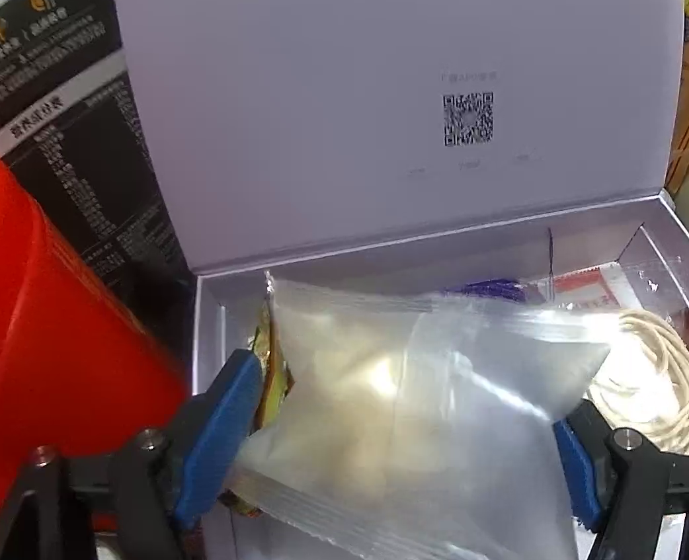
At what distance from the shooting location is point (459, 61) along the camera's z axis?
0.12m

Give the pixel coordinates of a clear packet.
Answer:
[420,416]

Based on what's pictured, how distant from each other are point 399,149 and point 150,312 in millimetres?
144

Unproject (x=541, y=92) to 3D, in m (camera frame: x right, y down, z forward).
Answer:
(0.070, -0.067, 0.122)

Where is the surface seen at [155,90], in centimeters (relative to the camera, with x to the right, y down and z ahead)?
(-6.3, -6.0, 11.2)

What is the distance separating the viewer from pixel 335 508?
0.09 metres

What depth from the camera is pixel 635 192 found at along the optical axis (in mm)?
152

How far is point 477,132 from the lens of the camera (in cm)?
13.1

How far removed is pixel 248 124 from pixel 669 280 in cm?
20.4

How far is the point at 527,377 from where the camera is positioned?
90mm

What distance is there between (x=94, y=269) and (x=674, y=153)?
0.29 meters

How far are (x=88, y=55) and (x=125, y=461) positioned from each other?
12.6cm

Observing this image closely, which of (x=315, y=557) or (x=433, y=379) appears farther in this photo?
(x=315, y=557)

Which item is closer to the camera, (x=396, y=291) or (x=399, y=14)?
(x=399, y=14)

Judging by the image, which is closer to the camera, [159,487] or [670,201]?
[159,487]

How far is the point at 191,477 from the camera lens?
0.236ft

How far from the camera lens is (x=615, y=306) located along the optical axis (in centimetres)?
17.9

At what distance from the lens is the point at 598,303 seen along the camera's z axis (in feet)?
0.59
